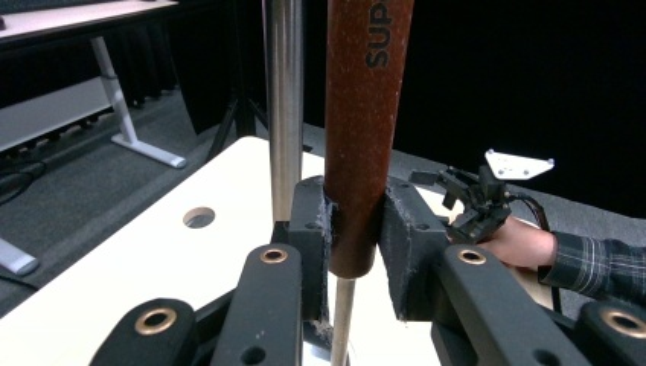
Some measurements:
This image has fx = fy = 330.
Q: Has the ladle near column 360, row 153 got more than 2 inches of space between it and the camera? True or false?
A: True
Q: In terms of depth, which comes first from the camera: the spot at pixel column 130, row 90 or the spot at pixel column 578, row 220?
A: The spot at pixel column 578, row 220
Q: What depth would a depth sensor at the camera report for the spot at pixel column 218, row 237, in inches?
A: About 19.7 inches
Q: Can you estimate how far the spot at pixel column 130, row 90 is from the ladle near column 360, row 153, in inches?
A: About 97.5 inches
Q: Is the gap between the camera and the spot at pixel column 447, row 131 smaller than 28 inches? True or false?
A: False
